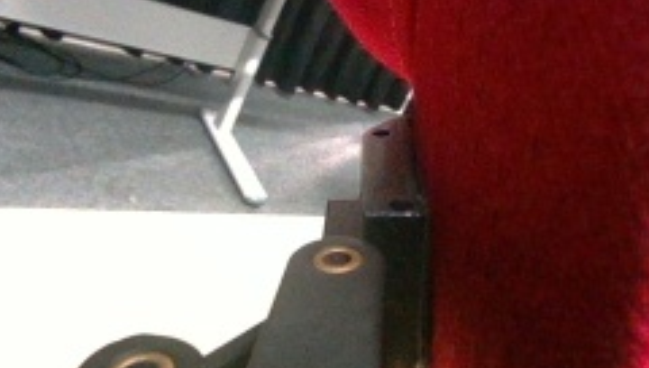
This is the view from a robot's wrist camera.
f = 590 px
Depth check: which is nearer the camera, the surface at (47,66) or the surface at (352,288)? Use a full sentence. Of the surface at (352,288) and the surface at (47,66), the one nearer the lens is the surface at (352,288).
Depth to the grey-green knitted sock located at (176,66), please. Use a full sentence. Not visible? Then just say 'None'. None
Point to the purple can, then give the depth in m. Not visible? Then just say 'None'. None
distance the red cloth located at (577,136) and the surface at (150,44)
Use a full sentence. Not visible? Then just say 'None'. In the real scene, the red cloth located at (577,136) and the surface at (150,44) are separated by 1.722 m, point to point.
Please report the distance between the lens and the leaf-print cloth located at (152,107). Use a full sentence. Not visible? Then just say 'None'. None
